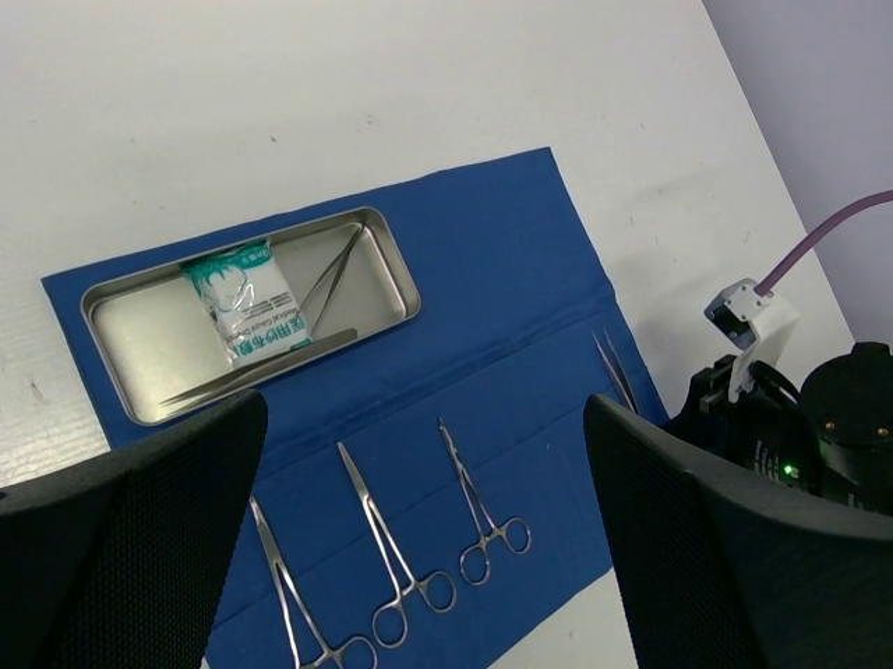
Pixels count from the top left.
How deep is the tweezers at (x=611, y=363) relative to the fingertips, in the gripper's pointing direction?
(a) 88 centimetres
(b) 44 centimetres
(c) 176 centimetres
(d) 22 centimetres
=> d
How deep is the tray at (x=159, y=344) relative to the fingertips, in the gripper's pointing direction?
(a) 13 centimetres
(b) 4 centimetres
(c) 7 centimetres
(d) 2 centimetres
=> a
Should you shift left or right to be lined up with the tweezers at (x=611, y=363)?
(a) left
(b) right
=> b
what sideways move puts the gripper in line with the tray at (x=159, y=344)?
(a) right by 18 centimetres
(b) left by 18 centimetres
=> b
